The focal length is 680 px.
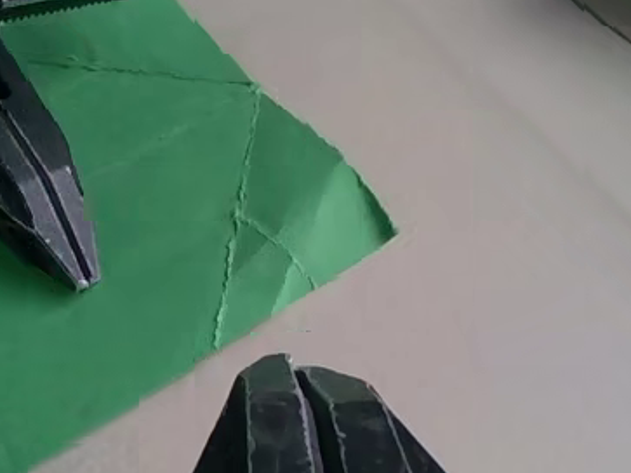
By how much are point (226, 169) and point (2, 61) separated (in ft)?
0.22

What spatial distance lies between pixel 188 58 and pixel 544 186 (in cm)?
12.1

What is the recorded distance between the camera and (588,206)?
20.2cm

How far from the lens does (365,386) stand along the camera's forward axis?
0.272 feet

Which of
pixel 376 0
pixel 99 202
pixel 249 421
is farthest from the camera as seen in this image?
pixel 376 0

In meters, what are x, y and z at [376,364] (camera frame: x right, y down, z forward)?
(0.015, 0.031, 0.166)

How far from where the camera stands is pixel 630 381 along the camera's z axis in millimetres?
171

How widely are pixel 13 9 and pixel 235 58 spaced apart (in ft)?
0.22

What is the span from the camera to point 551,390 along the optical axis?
167 mm

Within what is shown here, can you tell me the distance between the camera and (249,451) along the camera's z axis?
6.7cm

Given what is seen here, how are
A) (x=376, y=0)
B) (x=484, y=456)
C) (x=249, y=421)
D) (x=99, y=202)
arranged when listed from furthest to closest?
(x=376, y=0), (x=99, y=202), (x=484, y=456), (x=249, y=421)

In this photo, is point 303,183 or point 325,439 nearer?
point 325,439

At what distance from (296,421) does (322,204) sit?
12.9cm

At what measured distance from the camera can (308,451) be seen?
0.07 m

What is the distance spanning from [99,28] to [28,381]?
13.2 cm

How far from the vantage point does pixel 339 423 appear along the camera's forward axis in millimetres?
73

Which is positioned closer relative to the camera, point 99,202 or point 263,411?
point 263,411

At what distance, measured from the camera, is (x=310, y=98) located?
0.21m

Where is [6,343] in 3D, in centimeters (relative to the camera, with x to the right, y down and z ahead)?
(-7.8, 2.7, 16.3)

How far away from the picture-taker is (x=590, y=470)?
0.16 meters

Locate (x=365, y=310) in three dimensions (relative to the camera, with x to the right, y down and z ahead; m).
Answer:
(0.012, 0.019, 0.173)

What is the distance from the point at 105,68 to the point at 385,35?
0.09m

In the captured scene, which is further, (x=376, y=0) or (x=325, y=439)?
(x=376, y=0)
